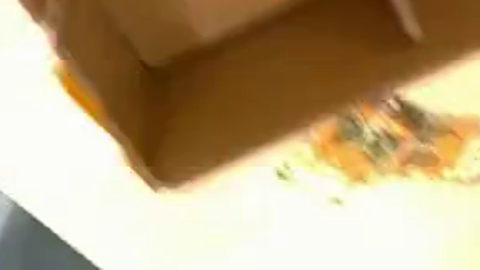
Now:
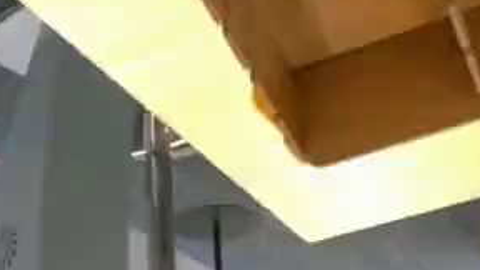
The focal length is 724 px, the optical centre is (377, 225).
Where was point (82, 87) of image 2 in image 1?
[47, 260]
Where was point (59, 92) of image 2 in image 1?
[19, 266]
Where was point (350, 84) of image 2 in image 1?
[227, 72]
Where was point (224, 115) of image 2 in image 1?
[121, 209]
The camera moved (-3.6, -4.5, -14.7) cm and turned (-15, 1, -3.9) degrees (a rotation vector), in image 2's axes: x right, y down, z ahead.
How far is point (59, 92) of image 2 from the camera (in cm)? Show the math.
Same point in image 1: (19, 266)
Lens distortion: small
Corrected for the turn = (19, 266) rotated by (15, -1, 3.9) degrees = (-1, 48)
Shift in x = -1 - 59 = -60 px
Pixels from centre = -1 - 377 = -378 px
Depth = (focal length * move right - pixels from centre * move ahead) / shift = (724 * (-3.6) - (-378) * (-14.7)) / (-60) = (-2606.4 - 5556.6) / (-60) = -8163 / (-60) = 136.1 cm
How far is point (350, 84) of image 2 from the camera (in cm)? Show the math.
Same point in image 1: (227, 72)
Lens distortion: small
Corrected for the turn = (227, 72) rotated by (15, -1, 3.9) degrees = (217, -156)
Shift in y = -156 - 84 = -240 px
Pixels from centre = -156 - 225 = -381 px
Depth = (focal length * move down - pixels from centre * move ahead) / shift = (724 * (-4.5) - (-381) * (-14.7)) / (-240) = (-3258 - 5600.7) / (-240) = -8858.7 / (-240) = 36.9 cm
